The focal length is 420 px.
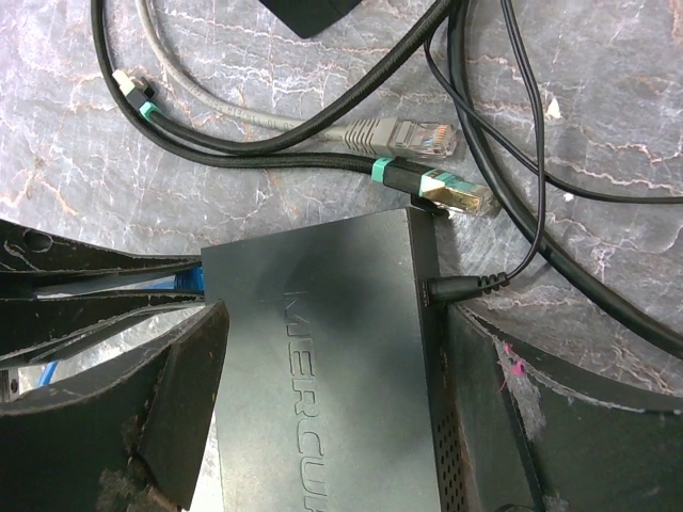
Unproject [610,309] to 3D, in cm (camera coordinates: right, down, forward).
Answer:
(8.2, 1.6, 12.5)

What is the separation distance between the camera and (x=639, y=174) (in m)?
0.124

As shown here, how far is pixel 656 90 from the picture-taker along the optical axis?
0.400ft

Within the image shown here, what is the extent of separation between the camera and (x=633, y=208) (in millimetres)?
125

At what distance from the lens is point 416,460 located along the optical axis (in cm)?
13.3

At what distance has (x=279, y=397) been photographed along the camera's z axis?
16.2 cm

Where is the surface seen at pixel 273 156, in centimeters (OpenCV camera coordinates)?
(-3.0, -4.6, 19.2)

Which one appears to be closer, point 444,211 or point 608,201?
point 608,201

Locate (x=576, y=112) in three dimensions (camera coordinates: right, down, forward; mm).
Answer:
(76, -46, 133)

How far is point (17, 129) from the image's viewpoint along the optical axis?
0.338m

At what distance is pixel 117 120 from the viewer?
0.865 feet

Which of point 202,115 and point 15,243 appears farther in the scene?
point 202,115

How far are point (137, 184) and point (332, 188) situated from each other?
14.1cm

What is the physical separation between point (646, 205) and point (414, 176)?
7.1 cm

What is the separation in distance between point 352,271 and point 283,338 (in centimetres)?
4.0

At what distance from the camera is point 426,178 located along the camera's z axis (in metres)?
0.144

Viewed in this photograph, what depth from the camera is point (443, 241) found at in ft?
0.508

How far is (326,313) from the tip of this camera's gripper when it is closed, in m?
0.003

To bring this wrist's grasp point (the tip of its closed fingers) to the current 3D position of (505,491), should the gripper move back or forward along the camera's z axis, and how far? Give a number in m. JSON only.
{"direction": "back", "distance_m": 0.055}

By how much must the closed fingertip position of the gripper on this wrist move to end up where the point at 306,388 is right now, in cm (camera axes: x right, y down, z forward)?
(-1.0, 2.8, 0.6)

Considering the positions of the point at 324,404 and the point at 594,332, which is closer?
the point at 594,332

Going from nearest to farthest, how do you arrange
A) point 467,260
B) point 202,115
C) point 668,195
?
point 668,195
point 467,260
point 202,115

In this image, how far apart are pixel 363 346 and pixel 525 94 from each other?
0.102 meters

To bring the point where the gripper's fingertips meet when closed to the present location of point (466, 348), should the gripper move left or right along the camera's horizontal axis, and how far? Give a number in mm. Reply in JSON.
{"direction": "right", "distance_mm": 39}

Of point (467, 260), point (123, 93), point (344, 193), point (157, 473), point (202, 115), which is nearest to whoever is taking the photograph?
point (157, 473)

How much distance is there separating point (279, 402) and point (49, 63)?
1.043 feet

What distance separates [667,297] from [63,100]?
14.50 inches
